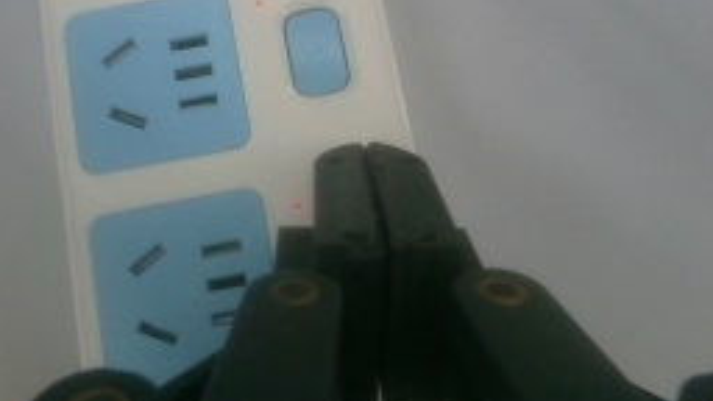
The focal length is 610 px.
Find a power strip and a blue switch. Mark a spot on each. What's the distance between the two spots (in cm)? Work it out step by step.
Power strip: pixel (218, 51), depth ~ 12.2 cm
Blue switch: pixel (318, 62), depth ~ 12.2 cm
Offset in the image plane ~ 2.0 cm
Depth offset = 12.2 - 12.2 = 0.0 cm
Straight-line distance = sqrt(offset in the image plane**2 + depth offset**2) = sqrt(2.0**2 + 0.0**2) = 2.0 cm
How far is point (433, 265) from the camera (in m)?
0.076
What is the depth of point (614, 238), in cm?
14.4
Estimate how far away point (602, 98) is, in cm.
15.0
